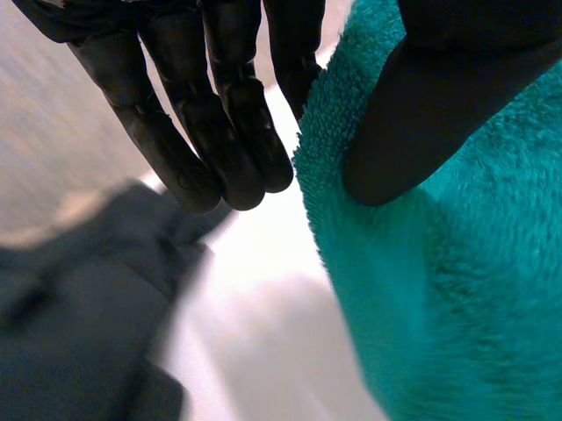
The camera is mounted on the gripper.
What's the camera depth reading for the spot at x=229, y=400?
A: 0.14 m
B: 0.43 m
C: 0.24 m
C
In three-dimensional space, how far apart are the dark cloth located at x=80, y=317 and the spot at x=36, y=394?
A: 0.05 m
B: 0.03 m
A
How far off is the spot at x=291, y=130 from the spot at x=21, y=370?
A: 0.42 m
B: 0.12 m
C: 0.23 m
A
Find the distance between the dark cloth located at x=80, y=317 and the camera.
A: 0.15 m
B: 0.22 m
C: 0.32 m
B
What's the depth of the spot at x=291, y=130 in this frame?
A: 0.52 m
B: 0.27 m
A
